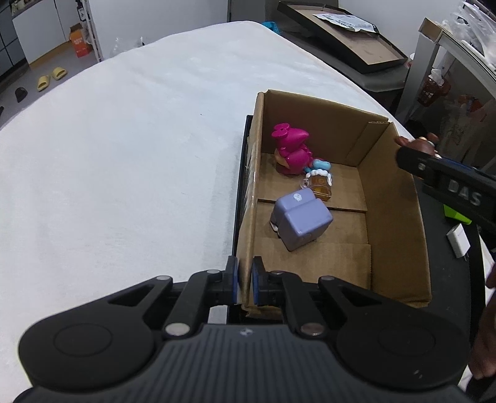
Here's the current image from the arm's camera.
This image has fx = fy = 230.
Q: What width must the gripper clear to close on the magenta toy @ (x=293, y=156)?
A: Roughly 3.4 centimetres.
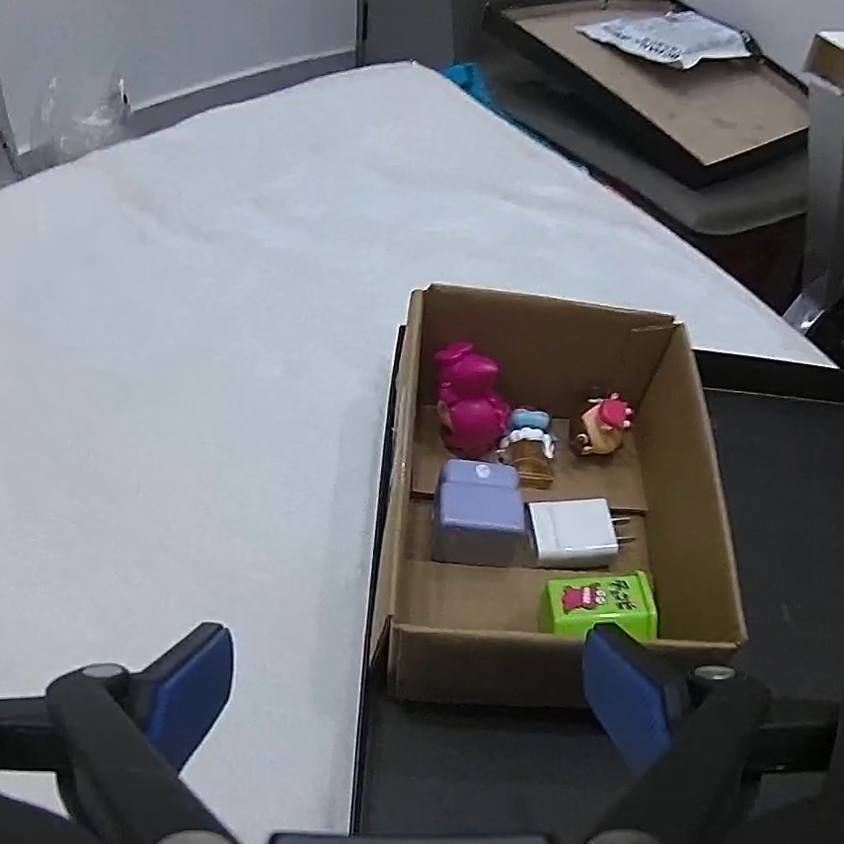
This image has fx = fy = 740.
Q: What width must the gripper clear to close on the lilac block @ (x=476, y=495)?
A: Roughly 4.4 centimetres.
